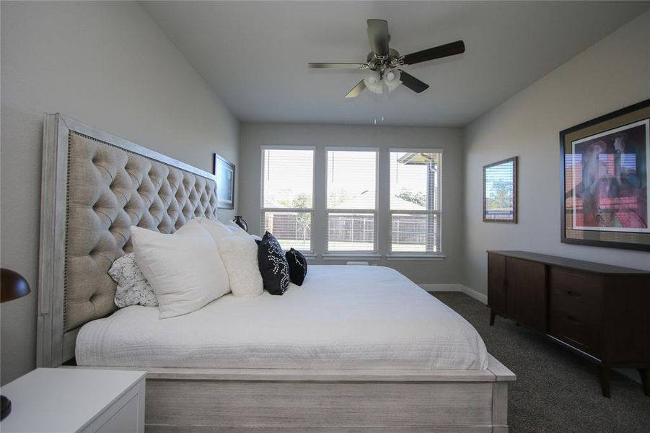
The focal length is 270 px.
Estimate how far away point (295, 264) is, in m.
2.098
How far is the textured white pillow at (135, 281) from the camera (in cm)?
147.1
